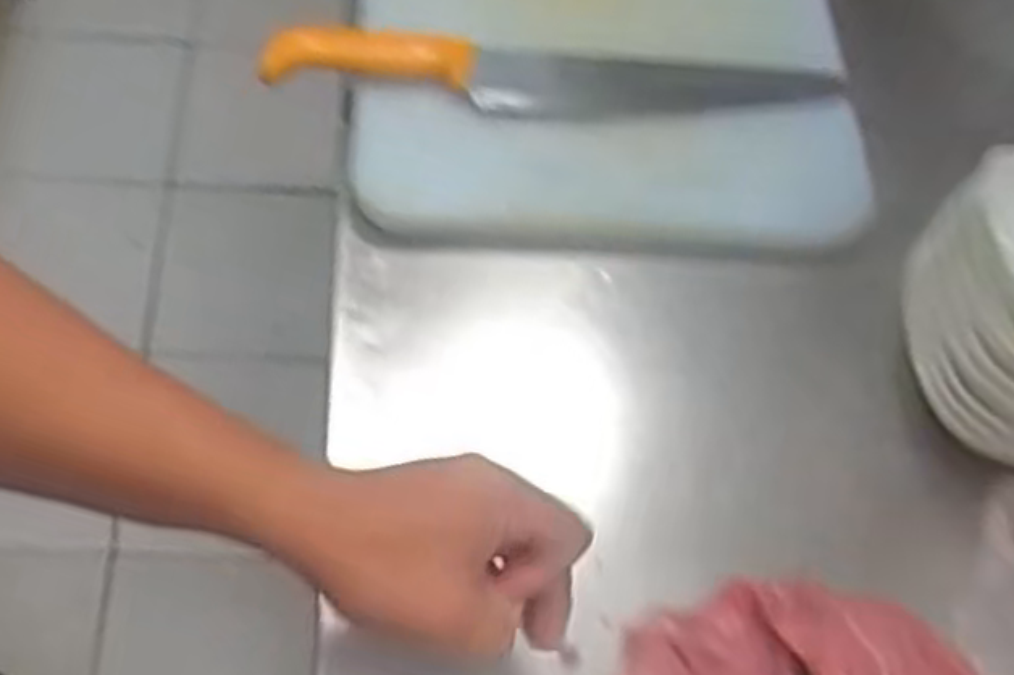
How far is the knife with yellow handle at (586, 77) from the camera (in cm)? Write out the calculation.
Edge pixels: (269, 40), (841, 96)
Physical size ≈ 38.5 cm
Size in pixels = √((841 − 269)² + (96 − 40)²) = 575 px
Focal length ≈ 1140 px
Depth = focal length × physical size / size in pixels = 1140 × 38.5 / 575 = 76.3 cm
